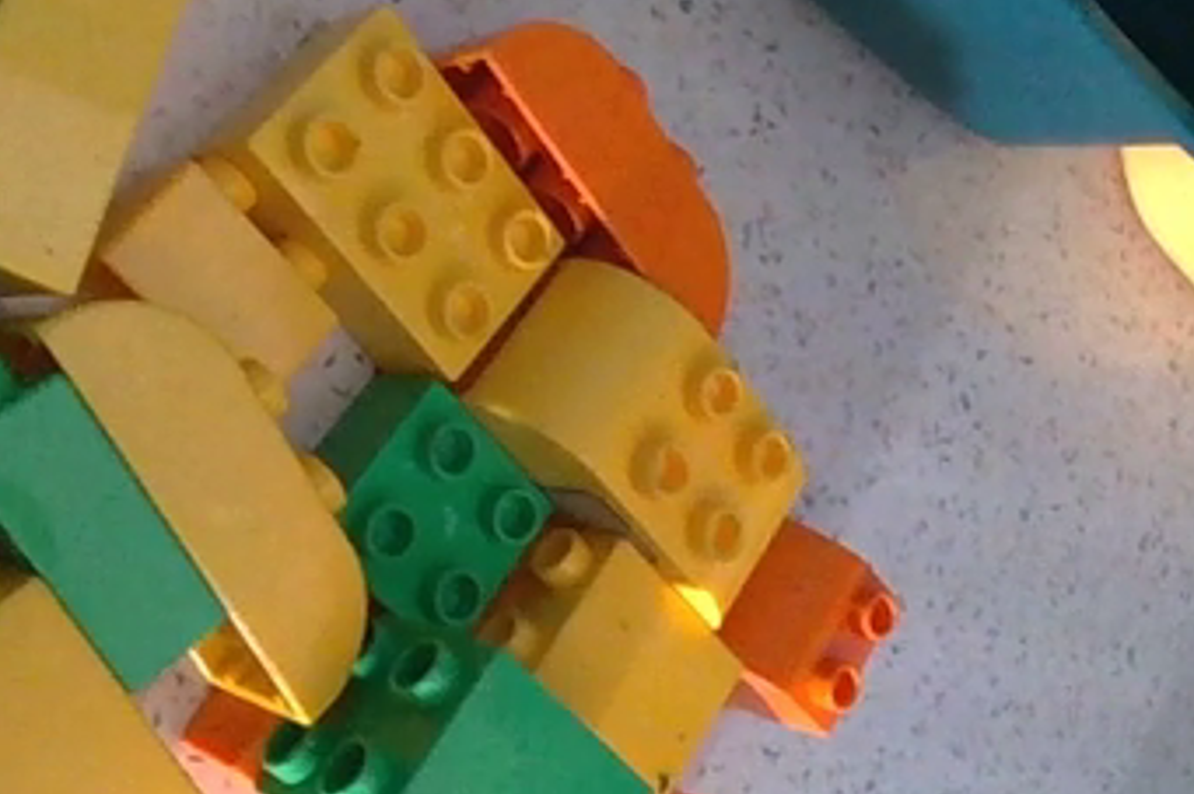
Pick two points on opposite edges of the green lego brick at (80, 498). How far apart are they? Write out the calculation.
Physical size ≈ 1.7 cm
Edge pixels: (5, 549), (127, 467)
Apparent size = √((127 - 5)² + (549 - 467)²) = 147 px
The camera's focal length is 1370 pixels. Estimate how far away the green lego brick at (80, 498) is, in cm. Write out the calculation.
Depth = focal length × physical size / apparent size = 1370 × 1.7 / 147 = 15.8 cm
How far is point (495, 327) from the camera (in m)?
0.214
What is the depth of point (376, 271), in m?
0.200
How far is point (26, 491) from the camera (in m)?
0.158
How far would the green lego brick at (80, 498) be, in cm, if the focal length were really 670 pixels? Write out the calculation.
Depth = focal length × physical size / apparent size = 670 × 1.7 / 147 = 7.7 cm
